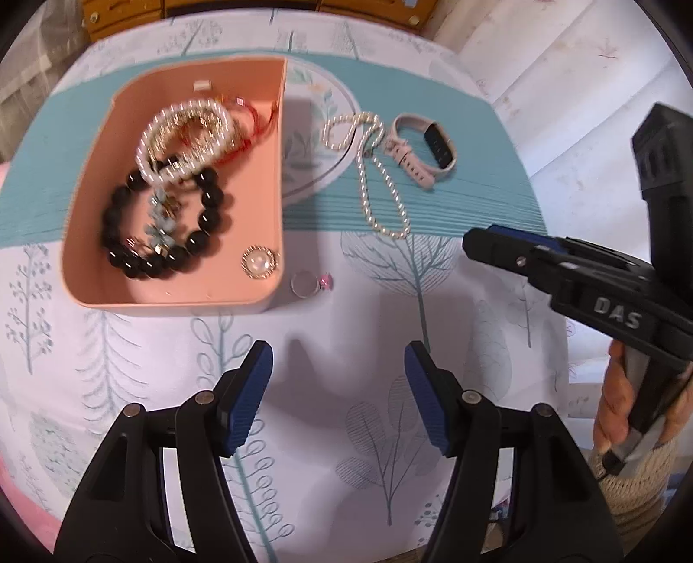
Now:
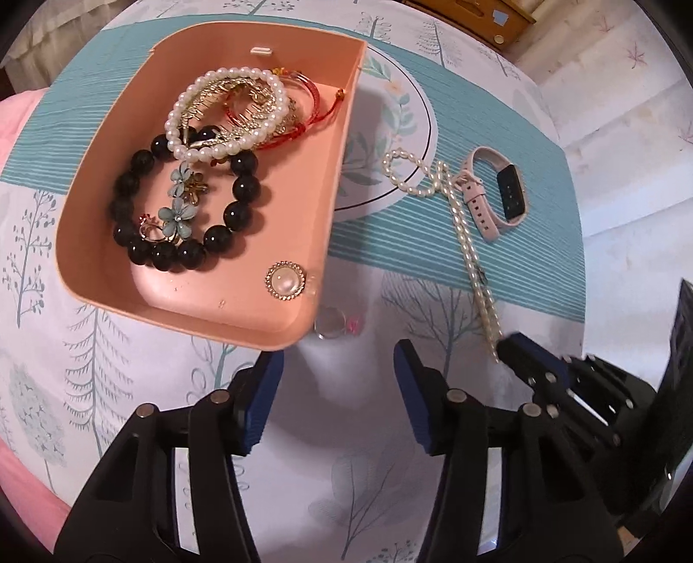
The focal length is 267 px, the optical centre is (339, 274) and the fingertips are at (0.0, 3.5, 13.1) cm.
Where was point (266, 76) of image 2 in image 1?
[211, 105]
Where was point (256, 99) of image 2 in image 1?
[206, 126]
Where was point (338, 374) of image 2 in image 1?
[324, 333]
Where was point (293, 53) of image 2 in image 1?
[228, 81]
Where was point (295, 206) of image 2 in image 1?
[255, 204]
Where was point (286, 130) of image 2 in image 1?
[235, 145]
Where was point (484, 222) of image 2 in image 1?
[418, 174]
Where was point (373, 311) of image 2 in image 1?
[339, 267]
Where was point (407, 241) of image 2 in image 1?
[354, 205]
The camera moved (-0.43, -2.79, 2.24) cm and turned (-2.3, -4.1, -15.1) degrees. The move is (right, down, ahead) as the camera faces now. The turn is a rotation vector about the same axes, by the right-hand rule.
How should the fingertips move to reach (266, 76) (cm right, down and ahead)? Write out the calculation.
Same point in image 1: (211, 105)
Lens distortion: too large to triangulate
Depth: about 11.8 cm
Right of the camera: about -4.2 cm
Down from the camera: about -11.4 cm
Offset = (right, down, depth) - fingertips = (-4.2, -11.4, 11.8) - (0.0, 3.5, 13.1) = (-4.2, -14.9, -1.3) cm
Between the fingers? no
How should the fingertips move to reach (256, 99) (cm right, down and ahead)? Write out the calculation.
Same point in image 1: (206, 126)
Lens distortion: too large to triangulate
Depth: about 12.6 cm
Right of the camera: about -4.9 cm
Down from the camera: about -10.2 cm
Offset = (right, down, depth) - fingertips = (-4.9, -10.2, 12.6) - (0.0, 3.5, 13.1) = (-4.9, -13.7, -0.5) cm
Between the fingers? no
